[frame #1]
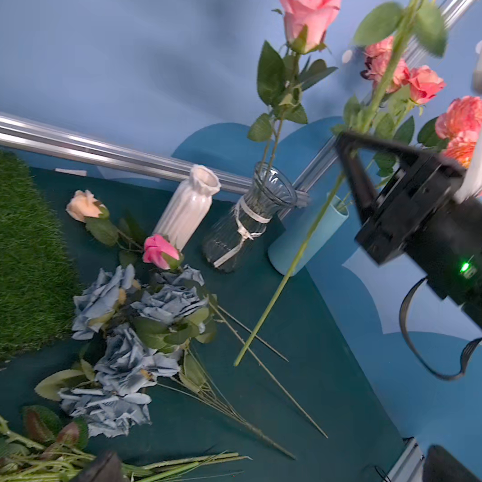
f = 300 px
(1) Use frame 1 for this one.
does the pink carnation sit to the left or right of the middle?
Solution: right
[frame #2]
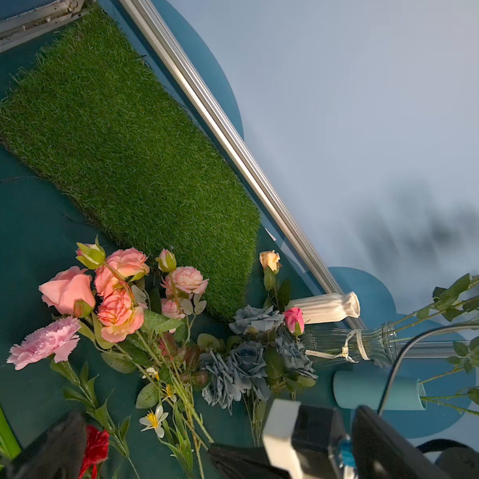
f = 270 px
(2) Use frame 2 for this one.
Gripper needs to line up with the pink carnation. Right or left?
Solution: left
